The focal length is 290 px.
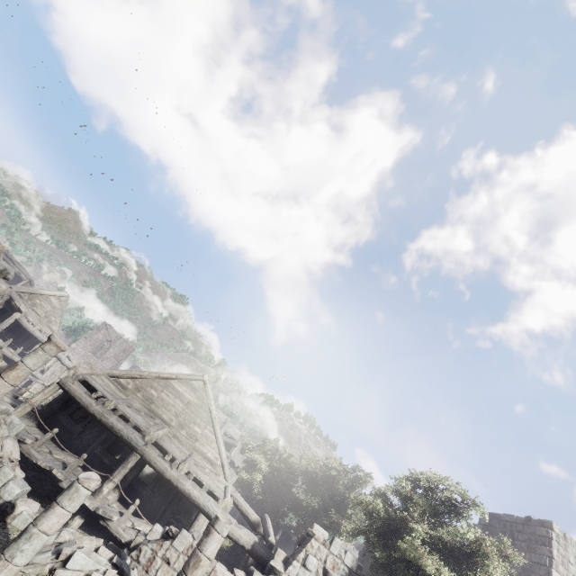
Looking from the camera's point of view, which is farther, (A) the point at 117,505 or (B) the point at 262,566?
(A) the point at 117,505

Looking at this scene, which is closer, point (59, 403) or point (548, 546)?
point (59, 403)

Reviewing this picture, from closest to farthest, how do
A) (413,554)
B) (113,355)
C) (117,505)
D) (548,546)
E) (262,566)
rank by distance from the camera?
(413,554) → (262,566) → (117,505) → (548,546) → (113,355)

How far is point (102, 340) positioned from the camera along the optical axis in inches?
1626

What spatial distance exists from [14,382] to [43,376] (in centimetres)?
2607

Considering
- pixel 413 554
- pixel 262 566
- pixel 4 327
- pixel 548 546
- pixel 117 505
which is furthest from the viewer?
pixel 4 327

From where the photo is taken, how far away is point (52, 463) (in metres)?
10.6

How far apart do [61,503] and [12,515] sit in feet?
10.7

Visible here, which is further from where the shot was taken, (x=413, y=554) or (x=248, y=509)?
(x=248, y=509)

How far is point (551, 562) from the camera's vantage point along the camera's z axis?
547 inches

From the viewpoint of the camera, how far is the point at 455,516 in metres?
12.1

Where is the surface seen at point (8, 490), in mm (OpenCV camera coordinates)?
(-8187, 5946, 8438)

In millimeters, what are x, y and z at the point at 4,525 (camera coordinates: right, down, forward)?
(-7780, 6497, 7891)

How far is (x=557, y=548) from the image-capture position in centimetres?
1434

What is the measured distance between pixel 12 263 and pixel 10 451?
4458cm

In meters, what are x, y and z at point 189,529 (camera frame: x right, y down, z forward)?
(-4.32, 10.59, 12.62)

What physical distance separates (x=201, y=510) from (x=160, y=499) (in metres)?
2.75

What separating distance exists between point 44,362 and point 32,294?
73.7ft

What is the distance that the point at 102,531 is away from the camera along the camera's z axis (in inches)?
445

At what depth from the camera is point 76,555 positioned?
7375 mm

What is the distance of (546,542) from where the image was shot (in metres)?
14.6

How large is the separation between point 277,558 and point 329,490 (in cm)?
1426

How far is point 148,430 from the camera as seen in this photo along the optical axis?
40.8ft
